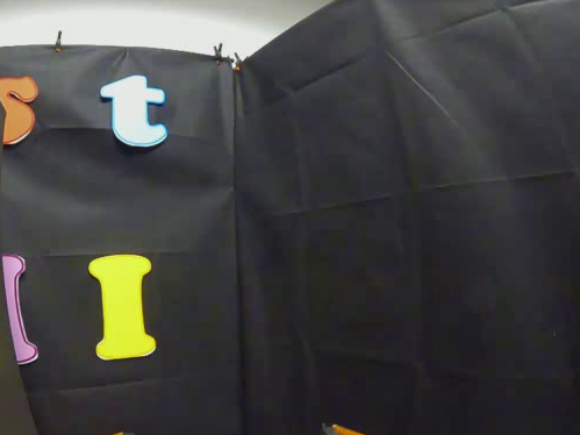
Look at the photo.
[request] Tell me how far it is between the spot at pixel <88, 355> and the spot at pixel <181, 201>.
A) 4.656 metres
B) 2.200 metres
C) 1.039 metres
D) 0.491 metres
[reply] D)
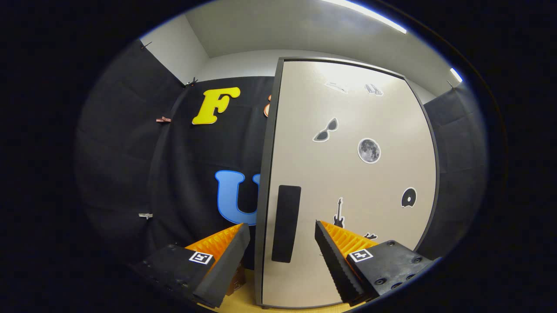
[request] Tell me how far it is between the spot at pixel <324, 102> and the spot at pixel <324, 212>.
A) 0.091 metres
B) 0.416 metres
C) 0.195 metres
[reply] C)
